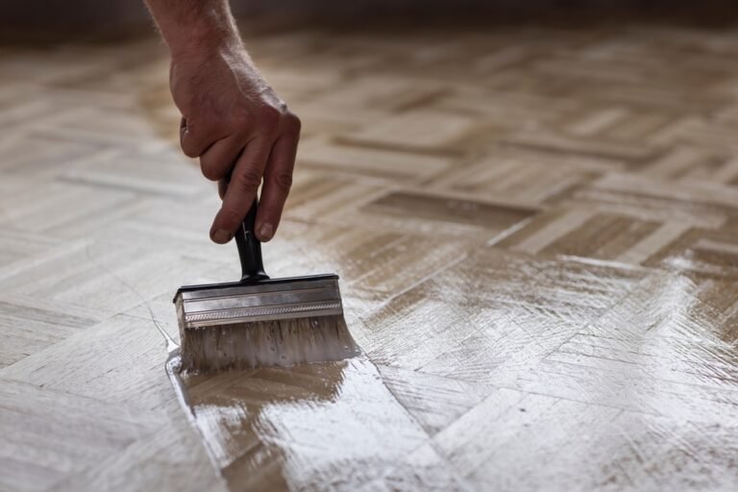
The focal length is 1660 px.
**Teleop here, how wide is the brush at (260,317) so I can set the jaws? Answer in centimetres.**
12.1 cm

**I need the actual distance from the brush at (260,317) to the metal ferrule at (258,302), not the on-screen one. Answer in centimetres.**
Roughly 1.1 cm.

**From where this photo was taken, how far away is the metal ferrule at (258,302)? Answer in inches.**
Roughly 47.7 in.

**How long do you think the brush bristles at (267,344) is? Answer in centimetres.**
About 12.5 cm.

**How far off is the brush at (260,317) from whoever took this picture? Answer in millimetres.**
1210 mm.

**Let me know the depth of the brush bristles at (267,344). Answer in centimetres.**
Its depth is about 121.9 cm.

